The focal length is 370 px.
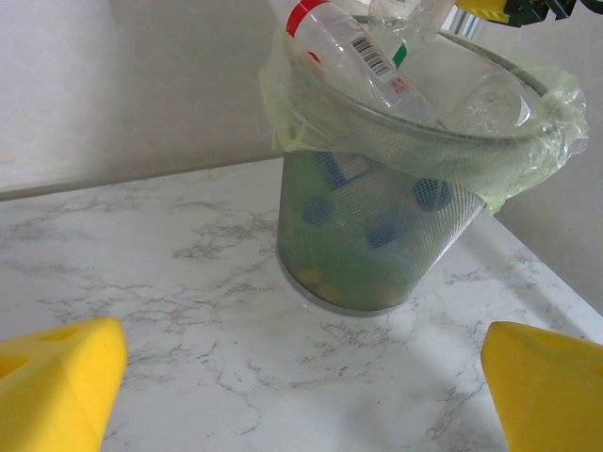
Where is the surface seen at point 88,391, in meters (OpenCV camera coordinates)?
(-0.046, 0.036, 0.079)

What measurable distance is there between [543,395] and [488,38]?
0.77m

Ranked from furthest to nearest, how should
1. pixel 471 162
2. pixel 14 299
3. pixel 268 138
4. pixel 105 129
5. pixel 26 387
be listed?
pixel 268 138
pixel 105 129
pixel 14 299
pixel 471 162
pixel 26 387

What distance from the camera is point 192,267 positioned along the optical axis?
0.48 m

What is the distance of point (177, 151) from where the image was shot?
1.999ft

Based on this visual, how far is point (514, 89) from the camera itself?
0.39 metres

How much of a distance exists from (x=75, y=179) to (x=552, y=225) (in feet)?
2.63

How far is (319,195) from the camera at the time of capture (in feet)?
1.18

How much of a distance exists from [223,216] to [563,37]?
59.6 cm

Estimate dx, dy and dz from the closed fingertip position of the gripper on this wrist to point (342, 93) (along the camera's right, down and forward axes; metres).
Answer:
(0.031, -0.127, 0.180)

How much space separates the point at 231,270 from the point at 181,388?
159 mm

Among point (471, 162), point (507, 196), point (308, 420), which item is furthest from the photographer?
point (308, 420)

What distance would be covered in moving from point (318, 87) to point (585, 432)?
0.853ft

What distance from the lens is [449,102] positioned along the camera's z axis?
0.46 metres

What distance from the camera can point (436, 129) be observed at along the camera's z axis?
26.0 cm

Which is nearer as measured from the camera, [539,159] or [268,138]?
[539,159]

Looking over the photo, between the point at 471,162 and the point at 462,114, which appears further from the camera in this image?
the point at 462,114

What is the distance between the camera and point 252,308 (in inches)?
18.05

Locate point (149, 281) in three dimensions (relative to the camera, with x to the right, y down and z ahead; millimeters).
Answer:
(-188, 71, 459)

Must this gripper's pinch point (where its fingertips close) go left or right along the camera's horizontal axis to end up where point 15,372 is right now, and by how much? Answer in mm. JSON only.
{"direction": "left", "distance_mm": 54}

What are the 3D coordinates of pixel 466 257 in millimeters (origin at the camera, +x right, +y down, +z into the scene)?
(266, 53, 587)

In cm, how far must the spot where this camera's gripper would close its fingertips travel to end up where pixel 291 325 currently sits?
36.8

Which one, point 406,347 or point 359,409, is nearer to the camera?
point 359,409

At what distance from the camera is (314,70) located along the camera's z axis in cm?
28.6

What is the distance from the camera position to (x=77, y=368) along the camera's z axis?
0.08 m

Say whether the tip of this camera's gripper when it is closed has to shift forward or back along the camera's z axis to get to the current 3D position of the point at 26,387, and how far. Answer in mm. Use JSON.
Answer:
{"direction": "back", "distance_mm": 33}

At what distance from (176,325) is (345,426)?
8.50 inches
